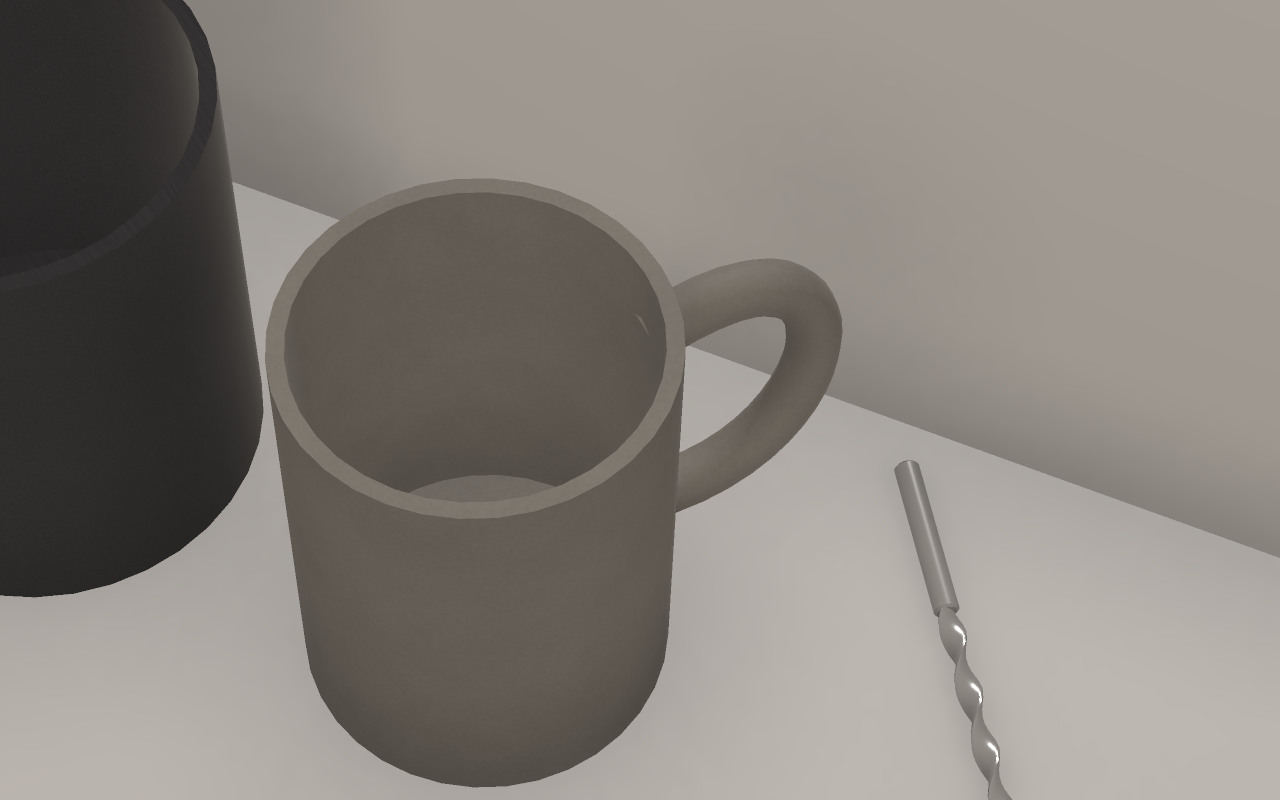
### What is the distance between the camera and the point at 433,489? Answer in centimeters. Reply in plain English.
That's 54.6 centimeters.

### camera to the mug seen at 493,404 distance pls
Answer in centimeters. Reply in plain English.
Roughly 52.9 centimeters.

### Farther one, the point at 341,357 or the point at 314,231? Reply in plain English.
It's the point at 314,231.

